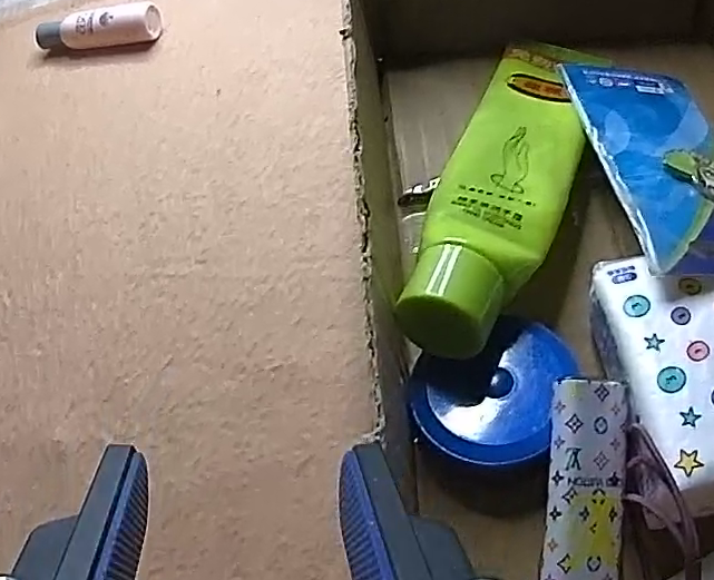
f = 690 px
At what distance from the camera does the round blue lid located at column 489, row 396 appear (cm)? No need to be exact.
Roughly 19 cm.

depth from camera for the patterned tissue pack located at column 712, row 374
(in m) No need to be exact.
Its depth is about 0.16 m.

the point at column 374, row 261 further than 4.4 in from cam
Yes

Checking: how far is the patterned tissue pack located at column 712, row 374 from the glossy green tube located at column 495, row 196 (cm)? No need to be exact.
Roughly 9 cm.

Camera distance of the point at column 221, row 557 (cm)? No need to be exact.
Roughly 20 cm.

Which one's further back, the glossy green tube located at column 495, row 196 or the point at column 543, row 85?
The point at column 543, row 85 is farther.

